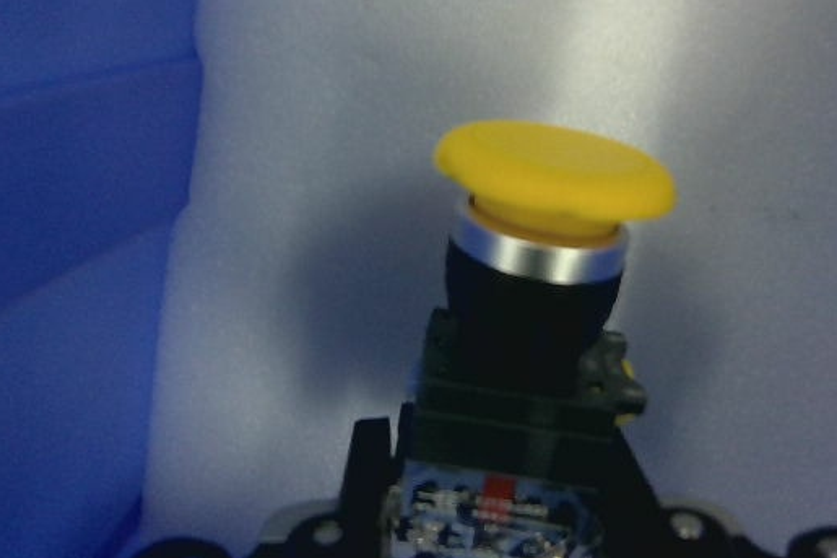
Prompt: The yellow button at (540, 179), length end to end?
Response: 4.5 cm

